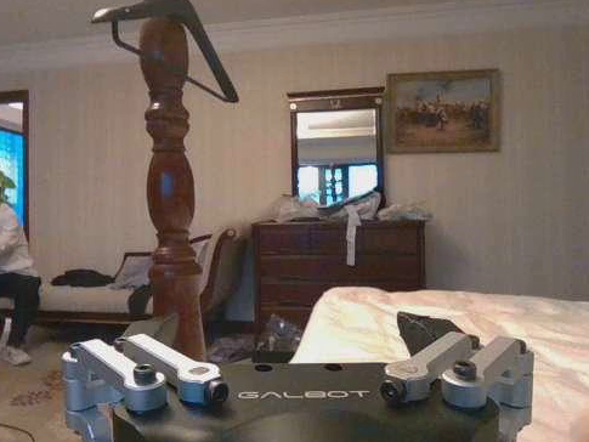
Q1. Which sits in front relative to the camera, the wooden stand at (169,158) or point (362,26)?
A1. the wooden stand at (169,158)

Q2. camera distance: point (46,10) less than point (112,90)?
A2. yes

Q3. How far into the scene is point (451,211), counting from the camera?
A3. 12.1 feet

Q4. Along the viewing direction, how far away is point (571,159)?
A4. 11.7 feet

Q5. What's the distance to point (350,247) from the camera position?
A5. 10.6 feet

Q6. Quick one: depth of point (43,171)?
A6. 13.4 feet

